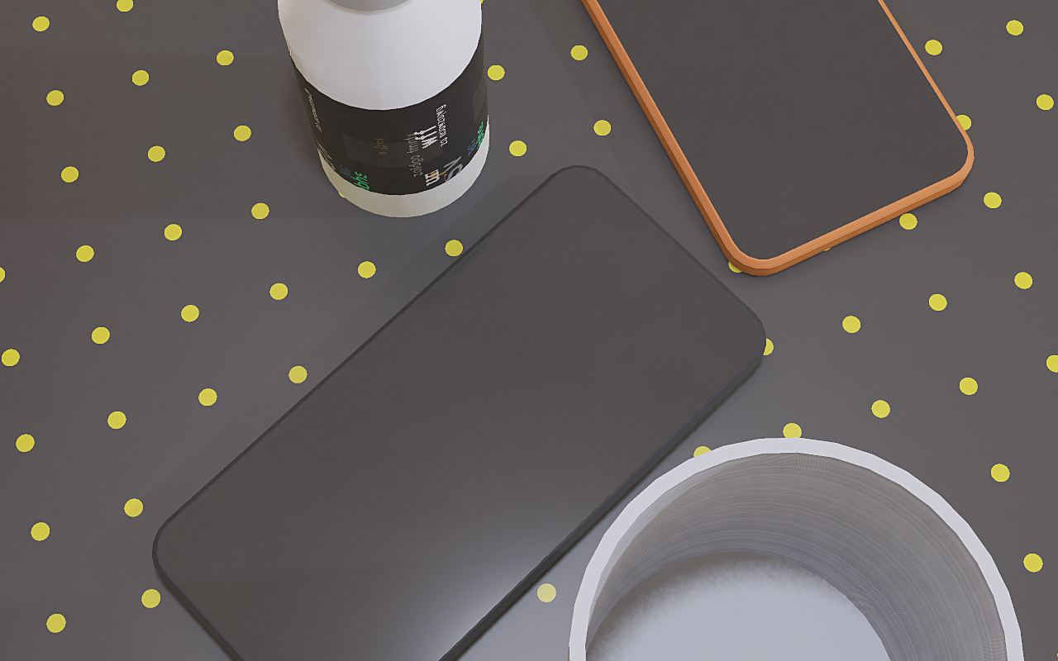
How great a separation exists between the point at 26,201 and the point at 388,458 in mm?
125

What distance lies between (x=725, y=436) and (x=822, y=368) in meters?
0.03

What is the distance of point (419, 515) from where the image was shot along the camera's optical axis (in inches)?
16.41

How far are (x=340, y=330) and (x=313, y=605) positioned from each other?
0.07 meters

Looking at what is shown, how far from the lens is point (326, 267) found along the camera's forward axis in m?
0.45

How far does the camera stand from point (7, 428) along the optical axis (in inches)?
17.05

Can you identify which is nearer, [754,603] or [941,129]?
[754,603]

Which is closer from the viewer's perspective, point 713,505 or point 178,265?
point 713,505

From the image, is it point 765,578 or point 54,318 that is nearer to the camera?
point 765,578

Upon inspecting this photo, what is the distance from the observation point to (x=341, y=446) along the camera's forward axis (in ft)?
1.39

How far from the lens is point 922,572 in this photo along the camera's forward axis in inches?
13.90

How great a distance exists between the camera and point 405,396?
42.7 cm

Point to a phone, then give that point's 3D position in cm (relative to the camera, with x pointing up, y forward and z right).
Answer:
(464, 439), at (-2.7, 42.3, -1.6)

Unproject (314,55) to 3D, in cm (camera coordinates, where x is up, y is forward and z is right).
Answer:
(6.2, 38.0, -4.8)

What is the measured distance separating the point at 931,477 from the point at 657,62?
0.13 metres

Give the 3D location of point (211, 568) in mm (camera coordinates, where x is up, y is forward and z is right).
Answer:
(-58, 413, -78)

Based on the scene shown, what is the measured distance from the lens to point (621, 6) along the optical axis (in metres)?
0.46

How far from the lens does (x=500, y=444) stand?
0.42 meters
